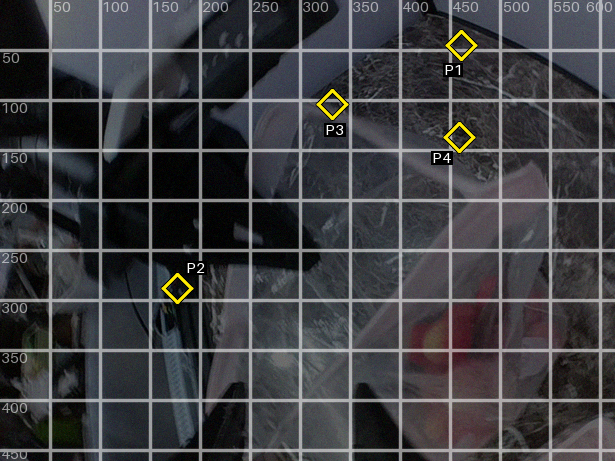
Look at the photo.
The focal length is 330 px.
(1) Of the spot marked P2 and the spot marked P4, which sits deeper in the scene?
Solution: the spot marked P2
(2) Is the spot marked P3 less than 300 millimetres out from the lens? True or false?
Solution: false
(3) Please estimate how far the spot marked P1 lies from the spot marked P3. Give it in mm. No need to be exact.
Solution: 279 millimetres
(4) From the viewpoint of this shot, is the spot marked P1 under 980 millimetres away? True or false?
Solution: true
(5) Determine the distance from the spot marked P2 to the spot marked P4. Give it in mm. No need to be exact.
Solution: 557 millimetres
